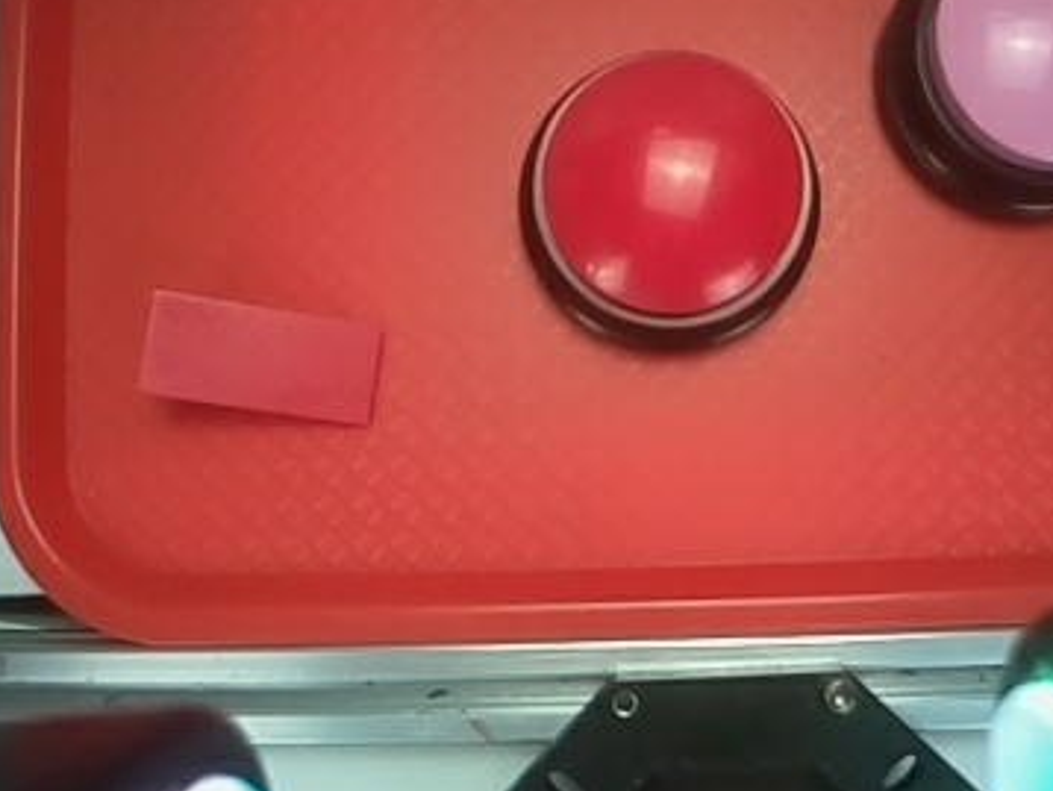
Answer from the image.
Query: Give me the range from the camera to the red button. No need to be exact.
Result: 262 millimetres
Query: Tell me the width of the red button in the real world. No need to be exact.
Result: 80 millimetres
